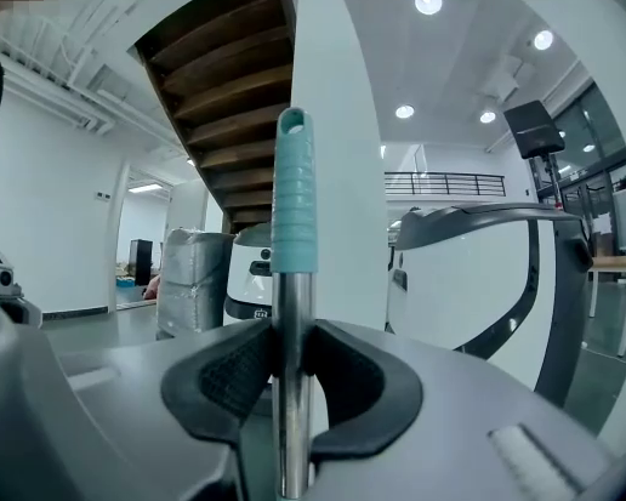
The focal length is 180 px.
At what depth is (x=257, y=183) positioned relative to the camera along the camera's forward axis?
1.713 metres

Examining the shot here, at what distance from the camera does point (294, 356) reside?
94 mm

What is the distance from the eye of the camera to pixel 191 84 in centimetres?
91.3

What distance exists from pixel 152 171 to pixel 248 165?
2.020 m

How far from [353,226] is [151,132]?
2.828m

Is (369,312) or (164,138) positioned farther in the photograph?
(164,138)

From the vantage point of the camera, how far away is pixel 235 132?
4.142 feet

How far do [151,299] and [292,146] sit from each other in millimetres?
3622

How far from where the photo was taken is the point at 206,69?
0.823 m

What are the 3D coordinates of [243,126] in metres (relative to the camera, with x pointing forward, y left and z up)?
(1.198, 0.546, 0.982)

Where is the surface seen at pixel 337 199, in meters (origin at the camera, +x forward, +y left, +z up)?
(0.143, -0.020, 0.041)

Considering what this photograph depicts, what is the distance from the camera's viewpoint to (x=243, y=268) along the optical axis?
36.22 inches

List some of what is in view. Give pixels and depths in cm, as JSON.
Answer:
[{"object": "pole", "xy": [291, 325], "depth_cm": 9.2}]

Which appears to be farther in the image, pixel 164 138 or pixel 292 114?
pixel 164 138

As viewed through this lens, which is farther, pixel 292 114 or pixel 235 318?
pixel 235 318

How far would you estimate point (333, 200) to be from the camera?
0.144 m

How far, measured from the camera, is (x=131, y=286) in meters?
2.835

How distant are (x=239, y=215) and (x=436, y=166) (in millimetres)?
6479
